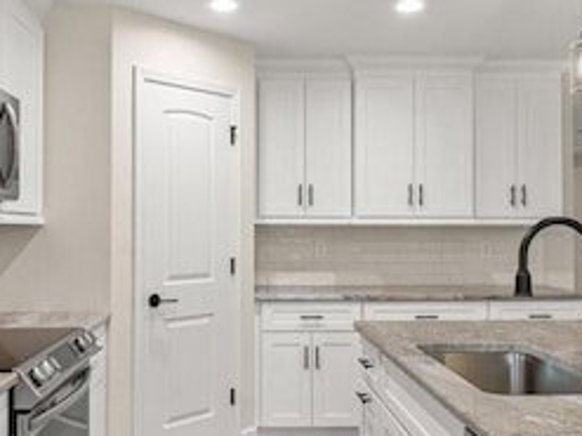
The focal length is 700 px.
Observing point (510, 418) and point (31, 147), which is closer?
point (510, 418)

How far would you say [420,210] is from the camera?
5013 millimetres

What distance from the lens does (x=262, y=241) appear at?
5.19m

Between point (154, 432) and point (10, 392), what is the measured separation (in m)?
1.85

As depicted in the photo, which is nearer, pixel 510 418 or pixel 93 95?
pixel 510 418

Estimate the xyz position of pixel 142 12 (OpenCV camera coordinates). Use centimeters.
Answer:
(-81, -111, 377)

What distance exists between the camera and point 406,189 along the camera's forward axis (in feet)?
16.4

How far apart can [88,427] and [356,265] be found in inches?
115

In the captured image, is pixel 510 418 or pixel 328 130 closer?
pixel 510 418

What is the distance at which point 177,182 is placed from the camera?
3898mm

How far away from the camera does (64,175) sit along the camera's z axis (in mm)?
3621

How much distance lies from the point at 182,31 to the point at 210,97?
16.0 inches

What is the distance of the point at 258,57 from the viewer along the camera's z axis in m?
4.85

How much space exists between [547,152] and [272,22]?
2308 mm

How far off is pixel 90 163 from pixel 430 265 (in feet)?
9.11

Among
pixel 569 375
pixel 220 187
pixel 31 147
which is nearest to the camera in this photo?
pixel 569 375

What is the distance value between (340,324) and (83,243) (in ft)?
5.90

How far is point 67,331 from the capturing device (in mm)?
2853

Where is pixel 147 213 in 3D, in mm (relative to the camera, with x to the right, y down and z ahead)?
(-774, -25, 3723)

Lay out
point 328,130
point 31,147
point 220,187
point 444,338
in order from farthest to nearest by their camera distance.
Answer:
1. point 328,130
2. point 220,187
3. point 31,147
4. point 444,338

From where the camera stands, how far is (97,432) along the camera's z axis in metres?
3.37

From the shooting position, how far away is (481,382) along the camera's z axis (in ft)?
8.50

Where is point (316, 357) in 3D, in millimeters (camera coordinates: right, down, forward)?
(155, 895, 4552)
